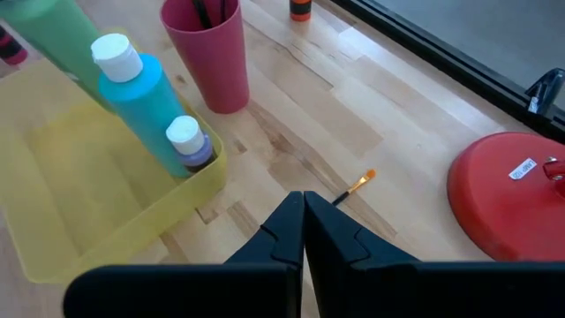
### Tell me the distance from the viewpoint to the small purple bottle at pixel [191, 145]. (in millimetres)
233 mm

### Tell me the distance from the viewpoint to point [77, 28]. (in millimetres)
231 mm

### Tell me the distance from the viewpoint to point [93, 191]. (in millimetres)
323 mm

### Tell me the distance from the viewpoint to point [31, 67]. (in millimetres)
339 mm

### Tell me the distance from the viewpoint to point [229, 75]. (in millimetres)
311 mm

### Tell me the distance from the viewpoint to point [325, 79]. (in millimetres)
387 mm

